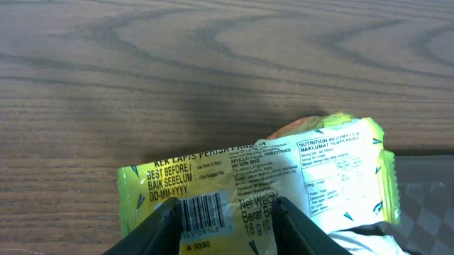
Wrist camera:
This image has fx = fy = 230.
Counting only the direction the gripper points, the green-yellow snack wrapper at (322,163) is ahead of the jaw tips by 19 mm.
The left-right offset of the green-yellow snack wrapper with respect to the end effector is 45 mm to the right.
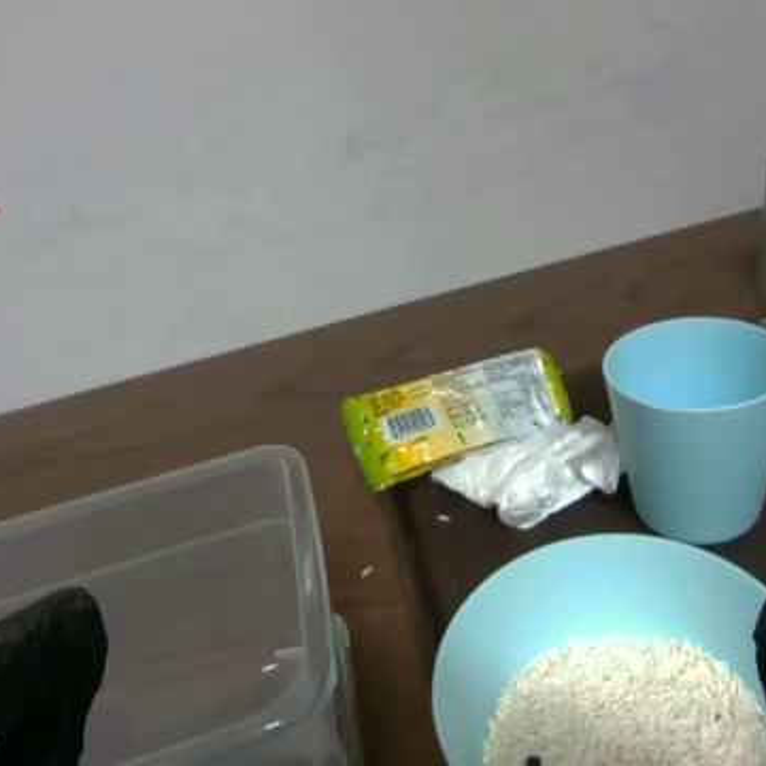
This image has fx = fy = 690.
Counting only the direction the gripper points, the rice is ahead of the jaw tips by 97 mm.
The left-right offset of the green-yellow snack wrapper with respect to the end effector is 10 mm to the left.
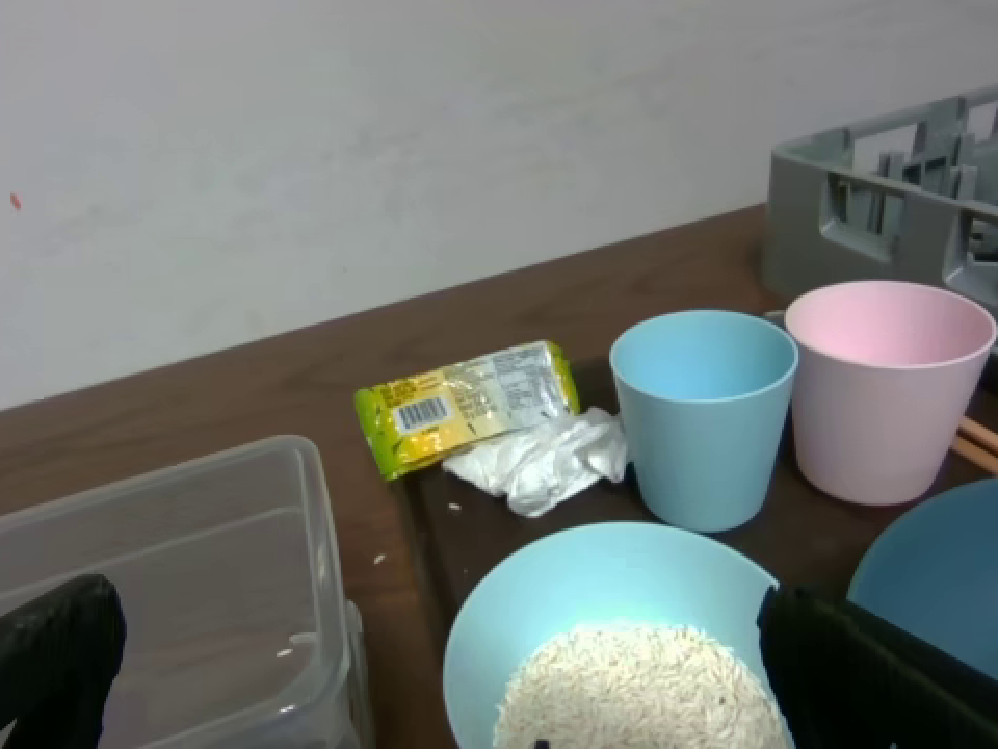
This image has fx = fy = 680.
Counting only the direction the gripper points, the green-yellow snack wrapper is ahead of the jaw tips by 261 mm.
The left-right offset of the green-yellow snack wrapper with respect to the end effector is 10 mm to the left.
